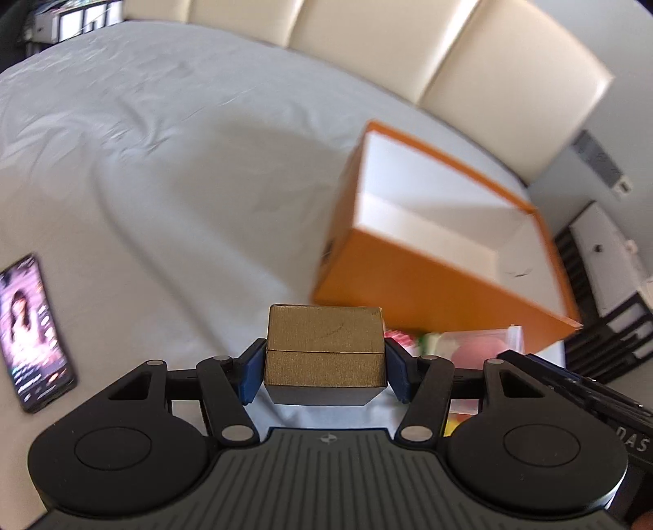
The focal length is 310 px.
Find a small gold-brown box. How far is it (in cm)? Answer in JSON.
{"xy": [325, 356], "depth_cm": 12.7}
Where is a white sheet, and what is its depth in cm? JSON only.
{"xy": [171, 162], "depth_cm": 34.5}
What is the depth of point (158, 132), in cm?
37.1
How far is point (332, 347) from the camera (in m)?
0.129
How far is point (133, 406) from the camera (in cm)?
6.1
